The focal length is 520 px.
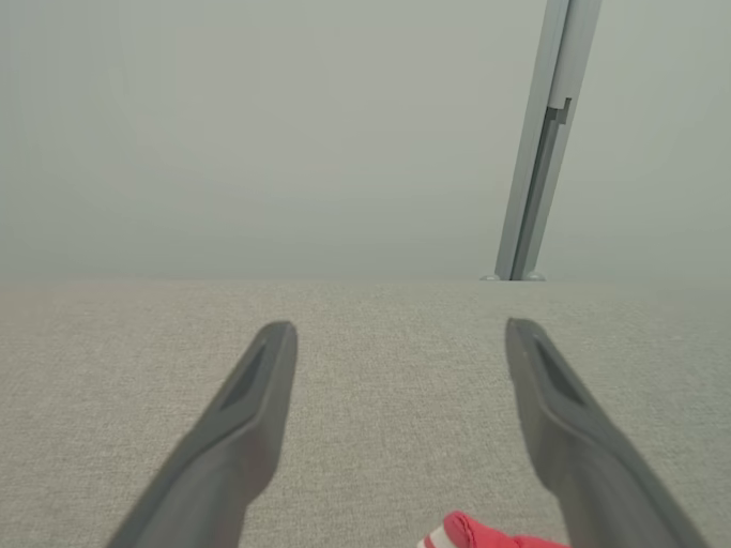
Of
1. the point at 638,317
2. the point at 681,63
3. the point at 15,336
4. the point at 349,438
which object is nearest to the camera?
the point at 349,438

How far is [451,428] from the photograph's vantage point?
27.1 centimetres

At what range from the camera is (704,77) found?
0.695 metres

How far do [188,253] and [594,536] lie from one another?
71.5 cm

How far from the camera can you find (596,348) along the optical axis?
0.353 metres

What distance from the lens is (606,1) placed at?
25.54 inches

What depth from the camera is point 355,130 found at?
68.0 centimetres

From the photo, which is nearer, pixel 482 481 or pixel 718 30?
pixel 482 481

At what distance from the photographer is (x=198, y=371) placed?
0.315m

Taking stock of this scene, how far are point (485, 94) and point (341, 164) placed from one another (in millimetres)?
206

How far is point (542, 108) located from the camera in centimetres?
69.6

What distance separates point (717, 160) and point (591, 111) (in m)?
0.228

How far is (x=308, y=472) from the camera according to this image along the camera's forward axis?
0.795 ft

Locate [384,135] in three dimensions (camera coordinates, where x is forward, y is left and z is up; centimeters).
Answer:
(68.7, -2.6, 17.8)

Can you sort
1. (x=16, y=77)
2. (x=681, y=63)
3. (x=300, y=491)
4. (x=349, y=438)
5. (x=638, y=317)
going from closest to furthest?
(x=300, y=491)
(x=349, y=438)
(x=638, y=317)
(x=16, y=77)
(x=681, y=63)

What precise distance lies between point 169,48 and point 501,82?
400mm

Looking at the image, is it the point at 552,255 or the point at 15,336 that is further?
the point at 552,255

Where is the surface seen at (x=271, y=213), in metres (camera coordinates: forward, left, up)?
(0.714, 0.124, 0.079)

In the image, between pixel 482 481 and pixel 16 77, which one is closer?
pixel 482 481

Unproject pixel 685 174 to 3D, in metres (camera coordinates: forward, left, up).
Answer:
(0.755, -0.483, 0.150)

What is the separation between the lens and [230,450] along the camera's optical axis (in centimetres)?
7.4

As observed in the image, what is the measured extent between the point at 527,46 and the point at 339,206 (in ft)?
1.034

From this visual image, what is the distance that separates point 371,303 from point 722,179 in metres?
0.673
